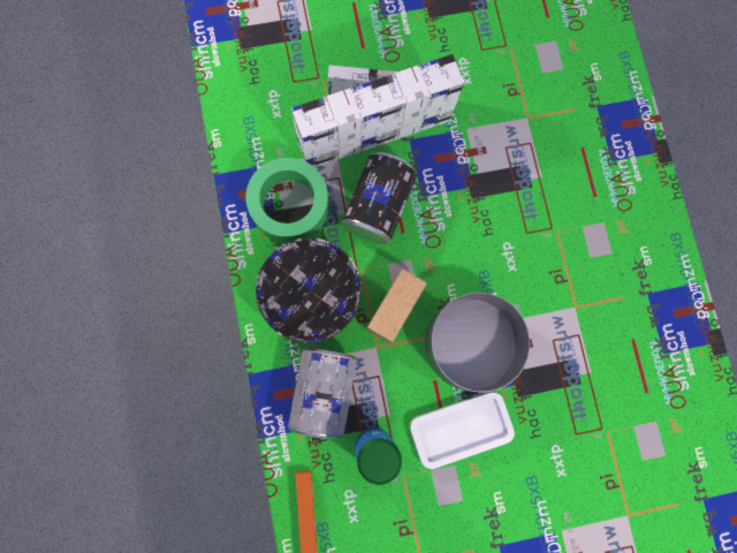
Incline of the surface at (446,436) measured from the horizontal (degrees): 0 degrees
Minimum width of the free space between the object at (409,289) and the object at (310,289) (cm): 2 centimetres
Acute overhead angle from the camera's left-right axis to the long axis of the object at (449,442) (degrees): 18 degrees
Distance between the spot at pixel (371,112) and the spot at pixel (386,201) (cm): 12 centimetres
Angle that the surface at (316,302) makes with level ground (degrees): 0 degrees
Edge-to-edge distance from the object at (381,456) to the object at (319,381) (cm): 2 centimetres
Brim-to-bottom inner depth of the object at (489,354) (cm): 7 centimetres
